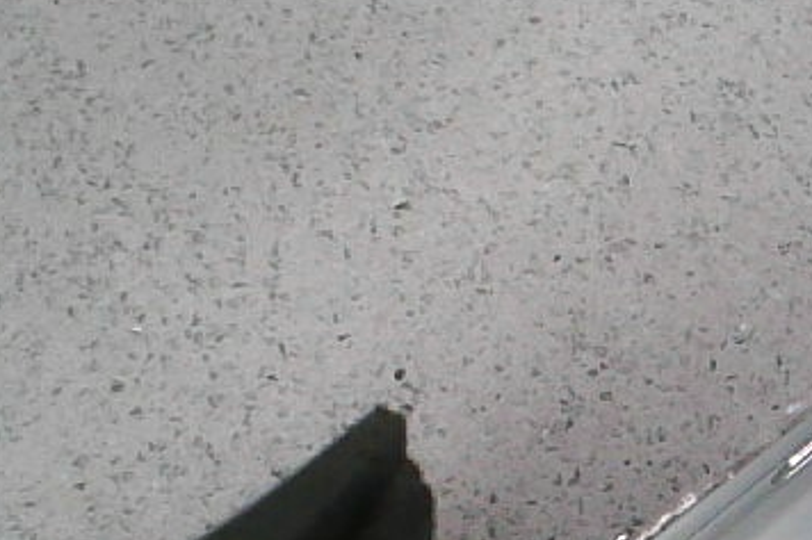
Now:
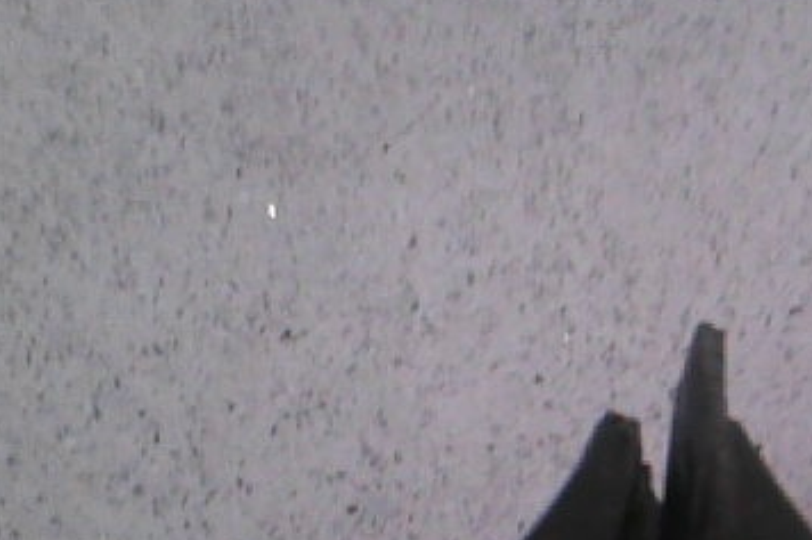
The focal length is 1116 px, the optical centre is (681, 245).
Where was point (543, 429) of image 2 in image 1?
[139, 442]
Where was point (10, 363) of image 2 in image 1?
out of view
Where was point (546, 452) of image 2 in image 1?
[150, 466]
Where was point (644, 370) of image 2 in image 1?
[243, 333]
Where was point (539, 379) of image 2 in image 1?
[117, 387]
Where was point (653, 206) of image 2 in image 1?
[202, 142]
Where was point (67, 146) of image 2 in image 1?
out of view
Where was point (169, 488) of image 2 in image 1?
out of view
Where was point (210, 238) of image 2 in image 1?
out of view
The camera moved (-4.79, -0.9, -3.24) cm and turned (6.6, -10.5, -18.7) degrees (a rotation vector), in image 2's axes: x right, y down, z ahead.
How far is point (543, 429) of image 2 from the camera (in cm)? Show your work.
In image 1: (139, 442)
Lens distortion: small
With the camera's turn undone = (139, 442) rotated by (-6.6, 10.5, 18.7) degrees = (312, 412)
Disparity in x = 312 − 543 = -231 px
Pixels from centre = 312 − 681 = -369 px
Depth = (focal length × move right − pixels from centre × move ahead) ÷ disparity = (1116 × (-4.79) − (-369) × (-3.24)) ÷ (-231) = (-5345.64 − 1195.56) ÷ (-231) = -6541.2 ÷ (-231) = 28.3 cm
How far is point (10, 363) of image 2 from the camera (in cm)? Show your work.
In image 1: out of view, so can't triangulate
Estimated depth ≈ 29.1 cm
